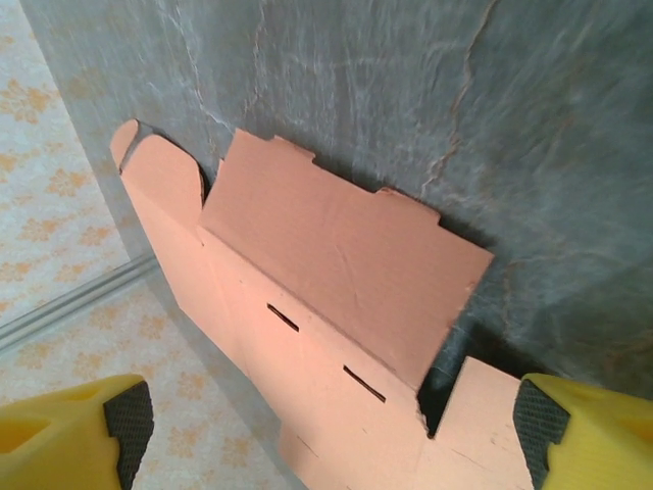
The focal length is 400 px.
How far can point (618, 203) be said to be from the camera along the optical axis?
68 millimetres

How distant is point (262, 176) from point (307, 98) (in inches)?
1.33

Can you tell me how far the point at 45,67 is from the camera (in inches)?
16.78

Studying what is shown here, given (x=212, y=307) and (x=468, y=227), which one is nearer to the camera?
(x=468, y=227)

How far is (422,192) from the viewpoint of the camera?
0.101 meters

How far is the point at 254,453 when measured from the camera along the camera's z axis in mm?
698

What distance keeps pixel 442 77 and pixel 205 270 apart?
7.17 inches

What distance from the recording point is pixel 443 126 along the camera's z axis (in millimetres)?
87

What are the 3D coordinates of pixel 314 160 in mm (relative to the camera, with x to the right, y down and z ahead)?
(-5, -26, 131)

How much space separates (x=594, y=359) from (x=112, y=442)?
4.04 inches

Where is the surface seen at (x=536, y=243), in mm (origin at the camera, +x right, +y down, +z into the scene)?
(43, 0, 83)

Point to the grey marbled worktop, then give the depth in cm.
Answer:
(459,101), 8.1 cm

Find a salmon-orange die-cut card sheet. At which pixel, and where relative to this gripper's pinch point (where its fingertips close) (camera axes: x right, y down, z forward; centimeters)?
(327, 305), offset (-0.1, -1.6, 2.8)

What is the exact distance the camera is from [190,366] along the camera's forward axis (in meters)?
0.753

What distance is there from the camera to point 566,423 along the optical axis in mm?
74

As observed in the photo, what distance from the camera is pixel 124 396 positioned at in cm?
8.3

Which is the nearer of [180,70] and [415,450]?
[415,450]

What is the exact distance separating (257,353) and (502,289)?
0.173 meters

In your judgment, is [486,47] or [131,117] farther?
[131,117]
